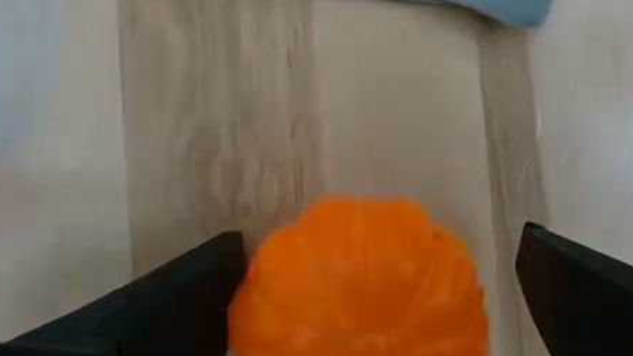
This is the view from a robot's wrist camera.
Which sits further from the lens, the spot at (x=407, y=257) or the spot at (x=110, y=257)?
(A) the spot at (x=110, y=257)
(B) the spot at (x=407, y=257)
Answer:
A
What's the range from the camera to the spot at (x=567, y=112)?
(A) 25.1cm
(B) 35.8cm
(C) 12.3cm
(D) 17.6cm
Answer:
C
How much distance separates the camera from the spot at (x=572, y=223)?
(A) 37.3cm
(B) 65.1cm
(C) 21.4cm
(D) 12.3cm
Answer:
D
